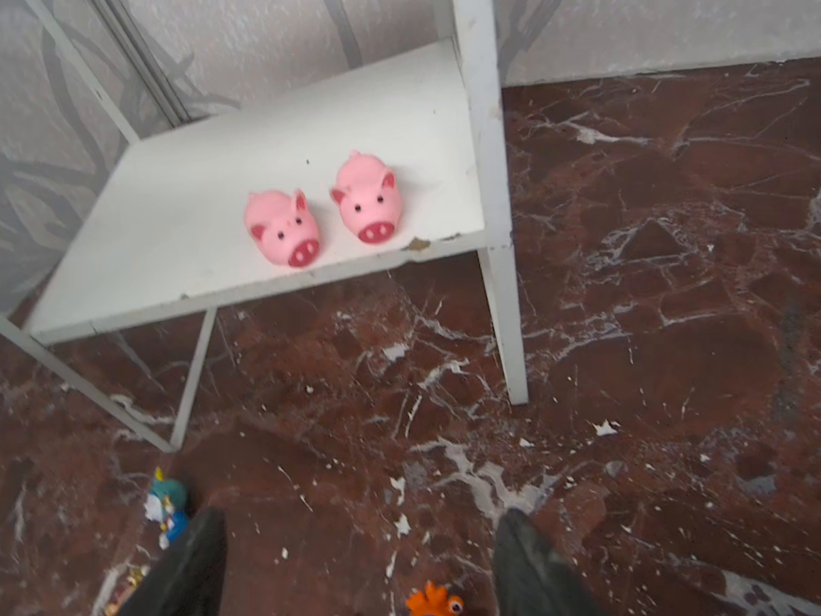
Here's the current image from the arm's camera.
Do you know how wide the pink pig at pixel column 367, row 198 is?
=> 38 millimetres
